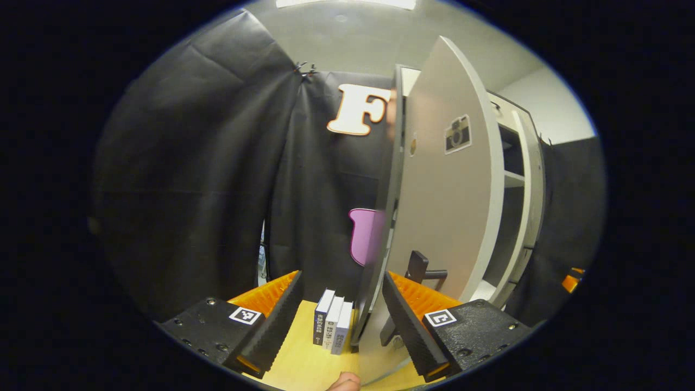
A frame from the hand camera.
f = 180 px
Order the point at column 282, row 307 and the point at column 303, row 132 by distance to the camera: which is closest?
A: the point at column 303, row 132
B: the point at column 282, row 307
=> B
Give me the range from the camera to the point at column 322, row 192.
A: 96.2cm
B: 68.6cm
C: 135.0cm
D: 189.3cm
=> B
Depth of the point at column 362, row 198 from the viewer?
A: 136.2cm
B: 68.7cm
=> B
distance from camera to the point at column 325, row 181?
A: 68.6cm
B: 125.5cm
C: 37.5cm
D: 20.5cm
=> A
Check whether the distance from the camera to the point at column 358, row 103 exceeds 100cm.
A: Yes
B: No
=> B
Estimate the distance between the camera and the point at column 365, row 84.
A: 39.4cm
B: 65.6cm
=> B
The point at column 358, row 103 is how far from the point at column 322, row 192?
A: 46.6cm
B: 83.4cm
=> A
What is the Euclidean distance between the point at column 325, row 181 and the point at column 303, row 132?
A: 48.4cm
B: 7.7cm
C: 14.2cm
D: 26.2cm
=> D
